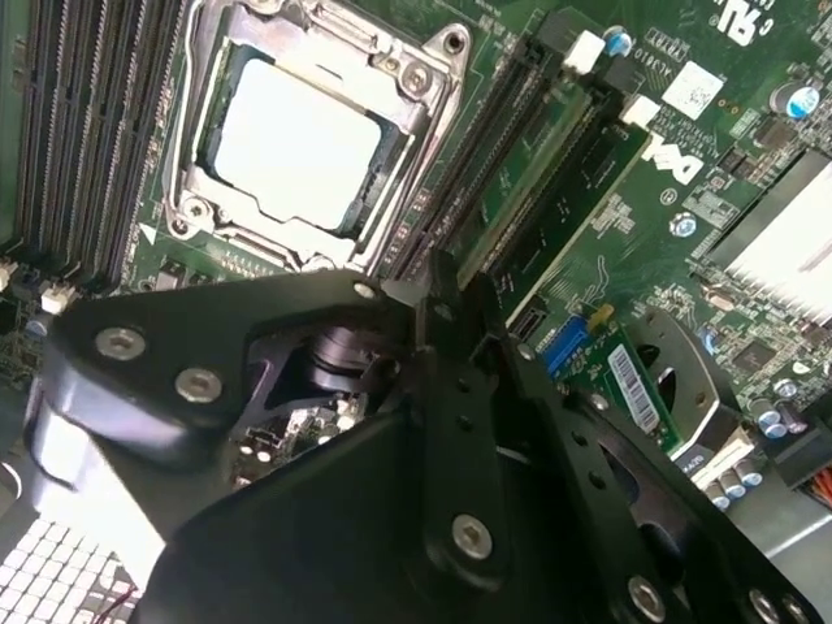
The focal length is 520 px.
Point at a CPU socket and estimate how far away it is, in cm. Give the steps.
Location: (316, 116)
Opposite edges: (178, 112), (435, 158)
Apparent size = sqrt((435 - 178)^2 + (158 - 112)^2) = 261 px
Physical size ≈ 7.9 cm
Depth = focal length * physical size / apparent size = 520 * 7.9 / 261 = 15.7 cm
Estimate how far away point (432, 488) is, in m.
0.069
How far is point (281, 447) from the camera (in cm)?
23.0
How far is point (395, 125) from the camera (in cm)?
15.2
